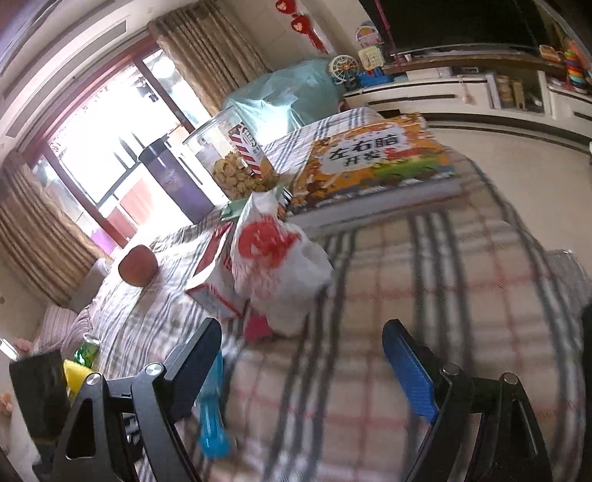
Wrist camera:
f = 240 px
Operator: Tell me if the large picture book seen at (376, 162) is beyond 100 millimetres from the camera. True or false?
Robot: true
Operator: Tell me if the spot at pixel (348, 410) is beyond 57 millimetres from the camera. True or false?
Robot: true
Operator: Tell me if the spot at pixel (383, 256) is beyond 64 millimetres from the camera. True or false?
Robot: true
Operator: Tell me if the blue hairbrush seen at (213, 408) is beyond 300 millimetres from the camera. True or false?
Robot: false
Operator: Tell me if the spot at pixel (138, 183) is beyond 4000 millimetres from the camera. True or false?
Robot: false
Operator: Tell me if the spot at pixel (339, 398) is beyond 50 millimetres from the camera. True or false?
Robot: true
